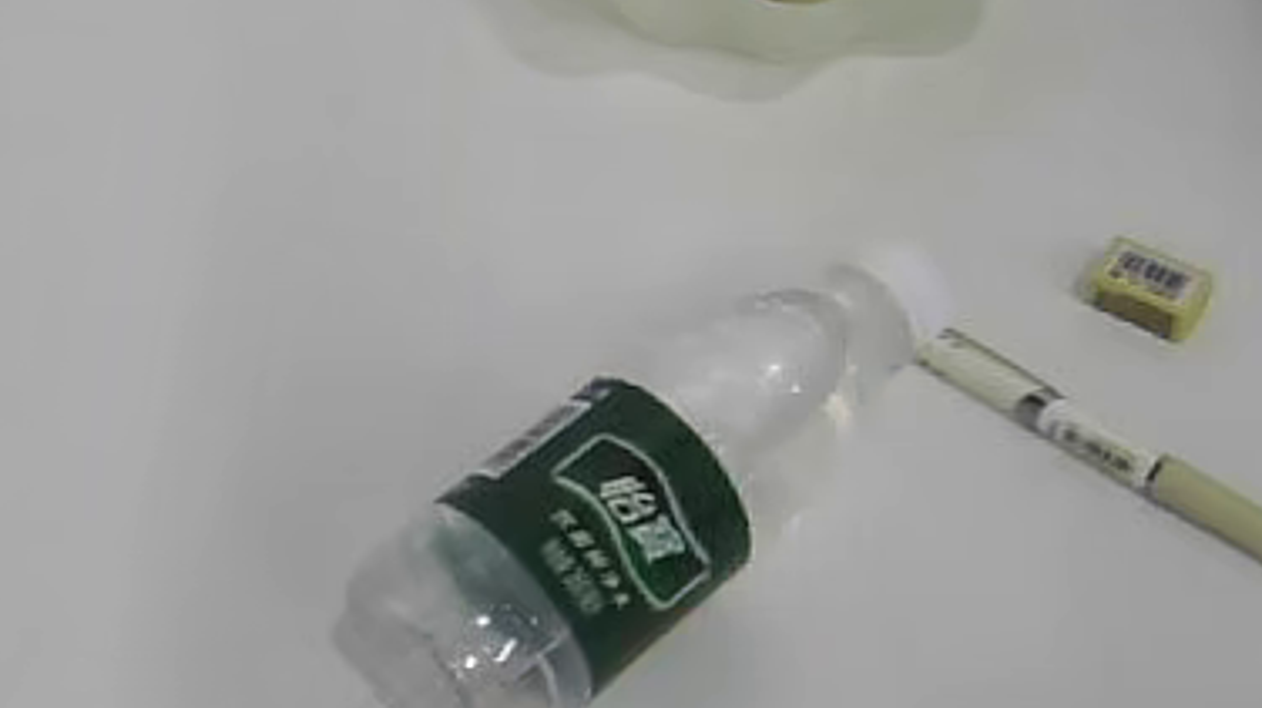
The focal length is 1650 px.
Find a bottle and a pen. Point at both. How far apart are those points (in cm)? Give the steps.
Bottle: pixel (555, 565), depth ≈ 36.0 cm
Pen: pixel (995, 380), depth ≈ 45.9 cm
Gap in the image plane ≈ 12.0 cm
Depth gap = 45.9 - 36.0 = 9.9 cm
Straight-line distance = √(gap in the image plane² + depth gap²) = √(12.0² + 9.9²) = 15.6 cm
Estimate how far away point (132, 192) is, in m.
0.519
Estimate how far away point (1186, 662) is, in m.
0.407
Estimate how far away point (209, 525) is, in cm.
43.5
